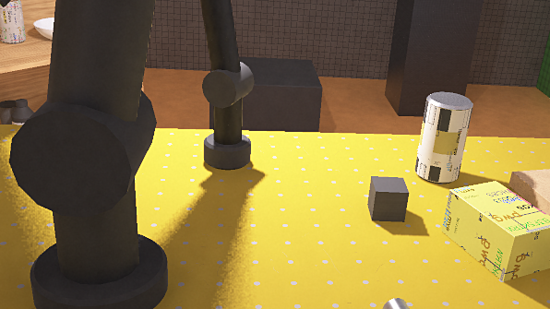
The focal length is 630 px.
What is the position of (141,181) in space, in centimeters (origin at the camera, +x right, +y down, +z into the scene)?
(-18.1, 3.7, 87.7)

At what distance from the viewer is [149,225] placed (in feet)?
2.543

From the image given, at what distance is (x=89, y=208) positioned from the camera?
1.823 feet

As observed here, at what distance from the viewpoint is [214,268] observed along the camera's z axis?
2.294 feet

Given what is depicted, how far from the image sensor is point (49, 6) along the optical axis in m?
1.890

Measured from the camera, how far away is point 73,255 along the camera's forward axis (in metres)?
0.598

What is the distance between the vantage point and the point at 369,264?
719 millimetres

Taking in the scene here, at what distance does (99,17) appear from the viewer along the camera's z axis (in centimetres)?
50.2

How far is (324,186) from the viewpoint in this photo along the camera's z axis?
2.916 ft

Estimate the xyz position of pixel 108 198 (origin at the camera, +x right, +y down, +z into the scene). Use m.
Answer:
(-0.141, 0.038, 0.551)

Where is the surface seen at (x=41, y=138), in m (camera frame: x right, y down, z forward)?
(-0.188, -0.012, 0.529)

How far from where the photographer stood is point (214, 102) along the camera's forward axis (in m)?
0.886
